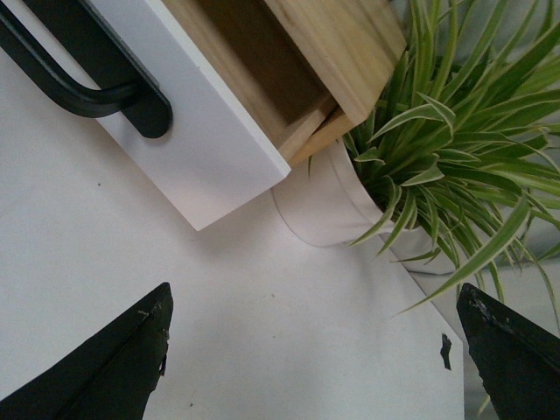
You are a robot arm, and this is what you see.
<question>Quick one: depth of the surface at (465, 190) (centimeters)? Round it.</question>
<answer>About 35 centimeters.</answer>
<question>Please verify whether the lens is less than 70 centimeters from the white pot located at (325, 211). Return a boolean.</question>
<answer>True</answer>
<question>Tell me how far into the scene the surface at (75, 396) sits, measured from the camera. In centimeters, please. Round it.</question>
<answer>About 6 centimeters.</answer>
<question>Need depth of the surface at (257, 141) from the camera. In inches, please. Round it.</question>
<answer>About 6 inches.</answer>
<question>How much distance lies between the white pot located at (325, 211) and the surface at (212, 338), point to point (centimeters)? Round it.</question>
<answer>About 18 centimeters.</answer>
